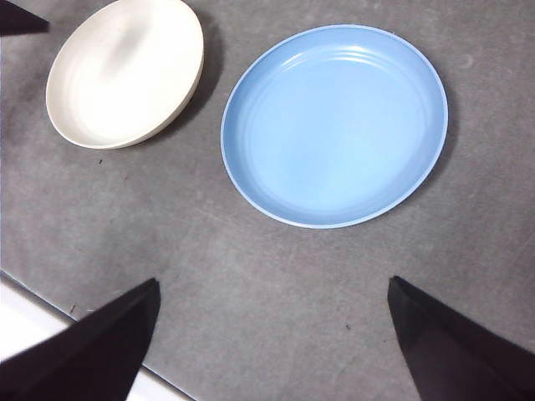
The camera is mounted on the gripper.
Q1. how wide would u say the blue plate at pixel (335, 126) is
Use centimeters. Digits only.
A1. 20.0

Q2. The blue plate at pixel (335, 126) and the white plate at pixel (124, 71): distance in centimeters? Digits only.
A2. 26.4

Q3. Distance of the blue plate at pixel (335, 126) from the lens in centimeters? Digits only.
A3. 35.8

